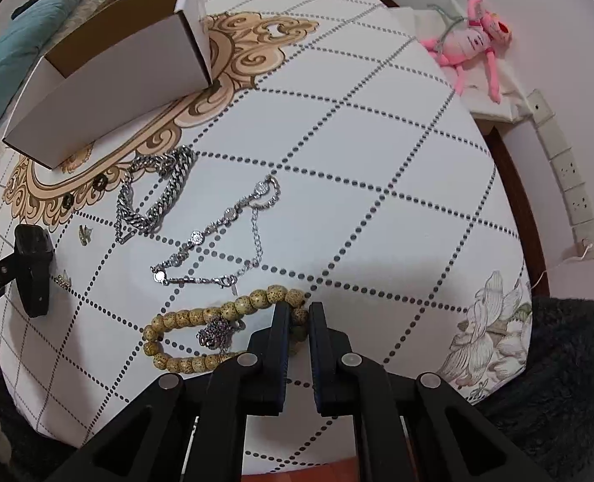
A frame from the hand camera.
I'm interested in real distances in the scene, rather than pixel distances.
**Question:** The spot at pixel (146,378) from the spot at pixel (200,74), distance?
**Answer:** 8.0 inches

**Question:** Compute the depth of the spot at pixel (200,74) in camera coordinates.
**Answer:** 5.5 inches

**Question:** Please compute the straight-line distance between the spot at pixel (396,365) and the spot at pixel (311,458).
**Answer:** 3.1 inches

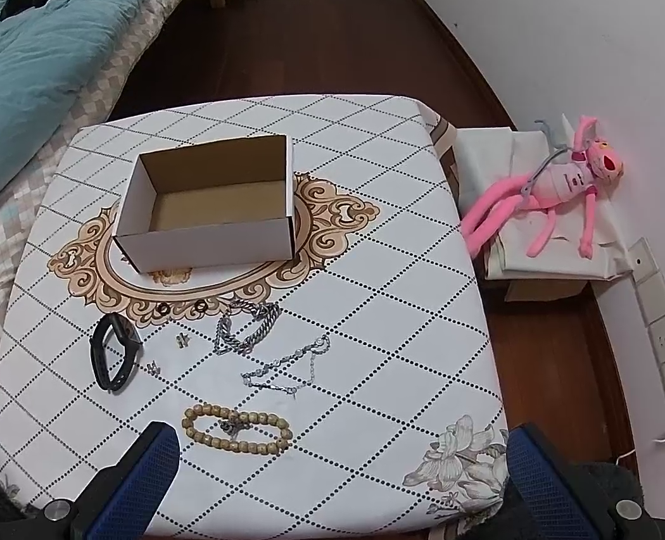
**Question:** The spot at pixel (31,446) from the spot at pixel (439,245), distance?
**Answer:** 19.9 inches

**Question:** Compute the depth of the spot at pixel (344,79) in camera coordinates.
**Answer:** 53.5 inches

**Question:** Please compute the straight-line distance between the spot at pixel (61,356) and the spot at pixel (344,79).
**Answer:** 52.8 inches

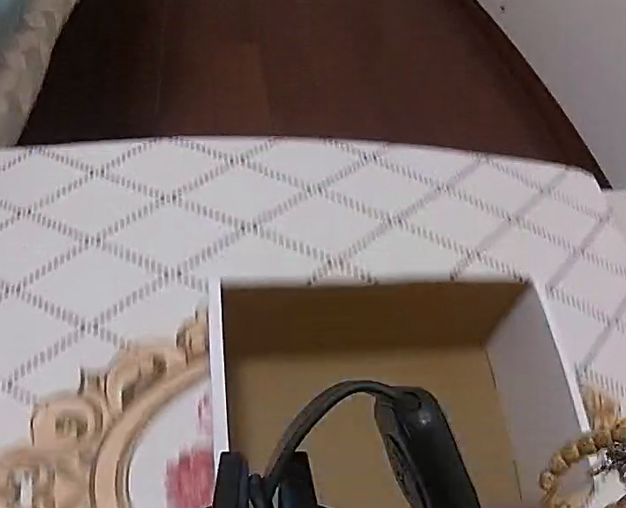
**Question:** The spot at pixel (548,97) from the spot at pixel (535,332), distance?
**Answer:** 49.0 inches

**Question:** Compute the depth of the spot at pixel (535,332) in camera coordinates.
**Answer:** 11.2 inches

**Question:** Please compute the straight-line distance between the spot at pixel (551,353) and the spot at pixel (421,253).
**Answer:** 5.3 inches

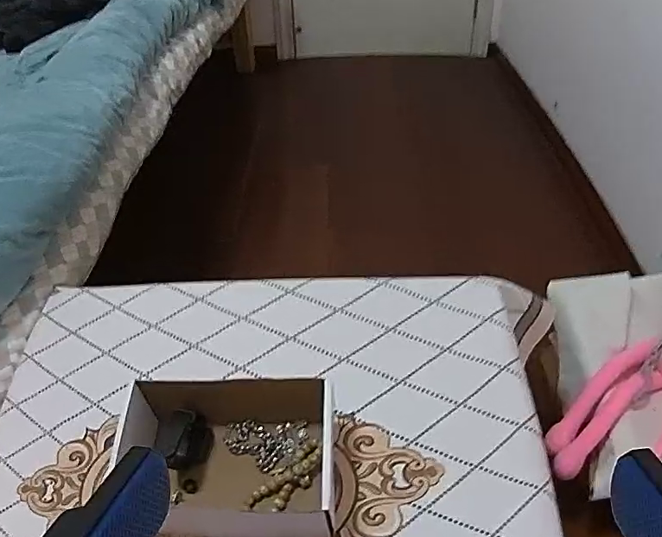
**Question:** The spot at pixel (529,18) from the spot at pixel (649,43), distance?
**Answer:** 34.4 inches

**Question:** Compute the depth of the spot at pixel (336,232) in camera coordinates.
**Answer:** 54.7 inches

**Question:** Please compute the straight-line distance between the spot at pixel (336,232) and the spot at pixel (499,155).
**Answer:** 25.1 inches

